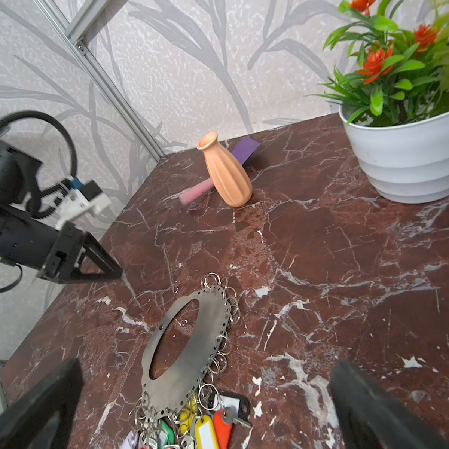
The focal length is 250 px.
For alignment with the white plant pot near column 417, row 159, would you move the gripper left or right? right
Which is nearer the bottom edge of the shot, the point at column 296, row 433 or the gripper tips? the point at column 296, row 433
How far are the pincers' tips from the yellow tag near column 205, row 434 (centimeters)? 22.6 centimeters
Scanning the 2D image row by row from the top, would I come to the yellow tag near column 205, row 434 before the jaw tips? no
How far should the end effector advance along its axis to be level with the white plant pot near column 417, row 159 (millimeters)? 176 millimeters
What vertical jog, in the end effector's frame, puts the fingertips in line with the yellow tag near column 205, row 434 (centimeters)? down: 21.1 centimeters
